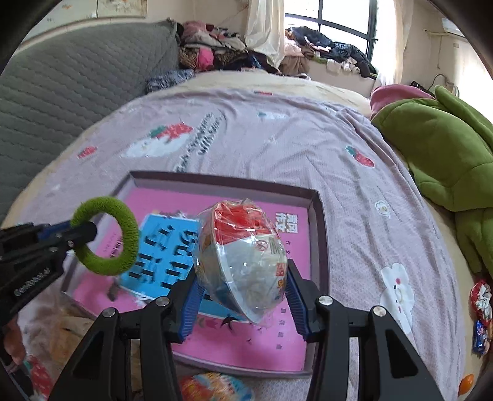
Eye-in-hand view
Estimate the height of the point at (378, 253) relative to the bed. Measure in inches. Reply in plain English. It's 0.0 in up.
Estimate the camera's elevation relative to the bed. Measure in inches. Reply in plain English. The camera is at 7.8 in.
